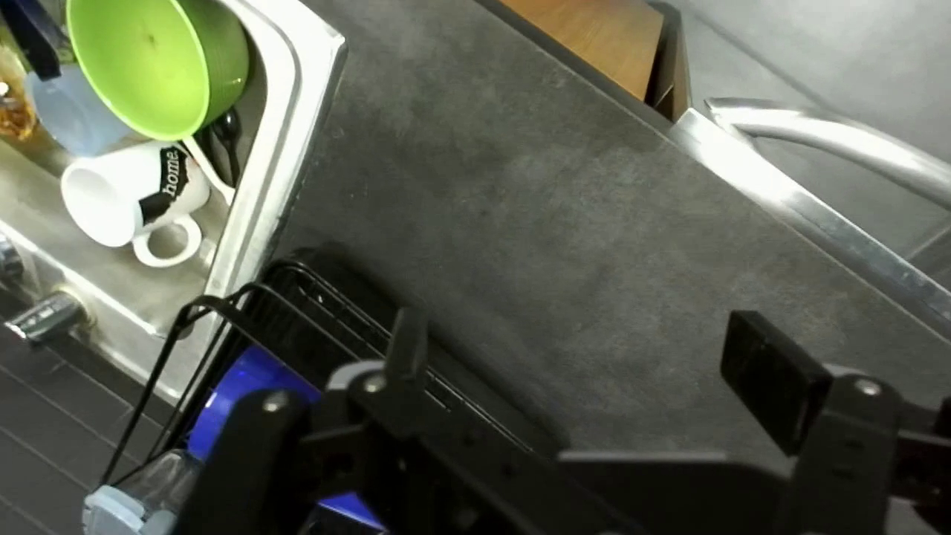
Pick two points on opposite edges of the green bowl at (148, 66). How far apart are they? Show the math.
True size ≈ 15.2 cm
Edges: (82, 70), (250, 70)
Size in pixels = 250 - 82 = 168 px
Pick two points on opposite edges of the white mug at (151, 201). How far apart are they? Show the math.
True size ≈ 14.5 cm
Edges: (88, 157), (201, 237)
Size in pixels = √((201 - 88)² + (237 - 157)²) = 138 px
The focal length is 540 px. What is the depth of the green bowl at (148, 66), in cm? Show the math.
Depth = focal length × true size / size in pixels = 540 × 15.2 / 168 = 48.9 cm
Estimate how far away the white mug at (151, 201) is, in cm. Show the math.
Depth = focal length × true size / size in pixels = 540 × 14.5 / 138 = 56.7 cm
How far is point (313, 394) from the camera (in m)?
0.396
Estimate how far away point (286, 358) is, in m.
0.375
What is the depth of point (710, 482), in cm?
9.0
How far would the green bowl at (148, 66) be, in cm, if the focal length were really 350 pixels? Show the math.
Depth = focal length × true size / size in pixels = 350 × 15.2 / 168 = 31.7 cm
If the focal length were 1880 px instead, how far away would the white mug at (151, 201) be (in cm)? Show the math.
Depth = focal length × true size / size in pixels = 1880 × 14.5 / 138 = 197.5 cm
